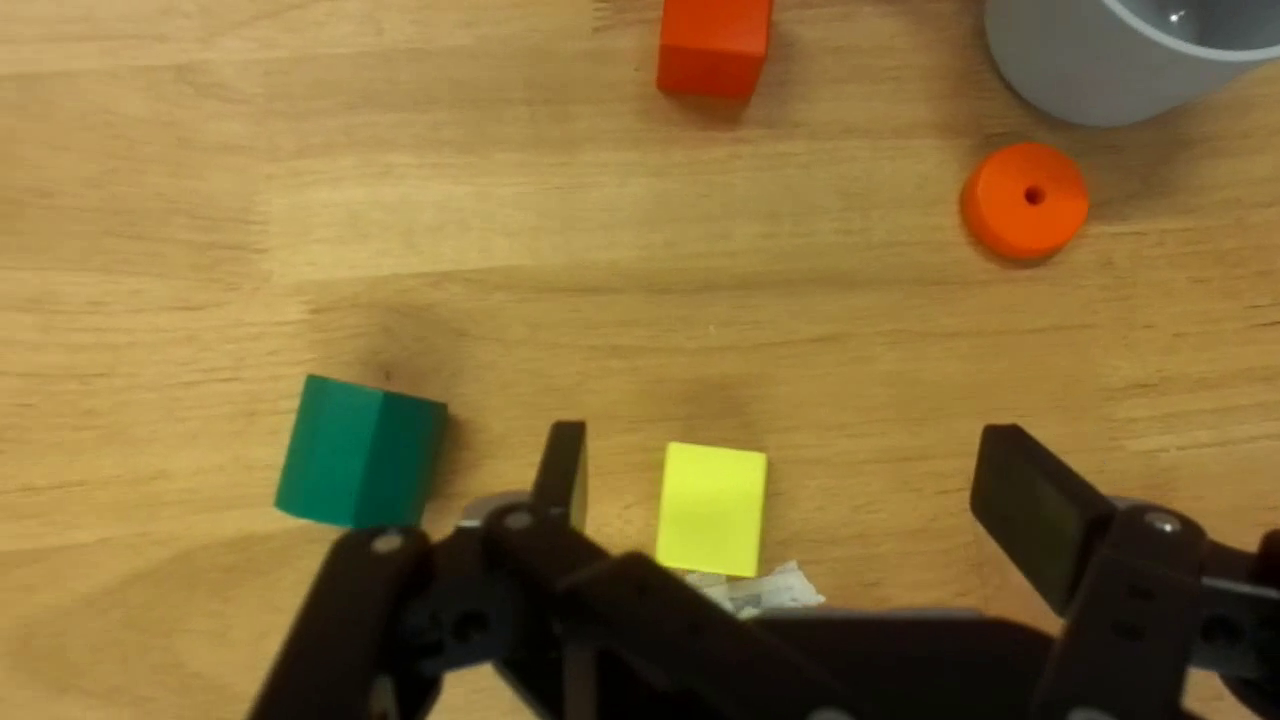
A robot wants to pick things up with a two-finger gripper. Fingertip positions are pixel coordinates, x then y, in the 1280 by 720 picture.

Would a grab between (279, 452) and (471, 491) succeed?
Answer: Yes

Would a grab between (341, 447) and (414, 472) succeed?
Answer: No

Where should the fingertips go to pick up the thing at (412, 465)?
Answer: [[283, 434], [476, 471]]

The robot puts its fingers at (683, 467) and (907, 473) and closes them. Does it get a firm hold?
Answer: No

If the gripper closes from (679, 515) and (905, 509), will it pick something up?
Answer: No

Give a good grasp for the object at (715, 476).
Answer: [[619, 496], [784, 511]]

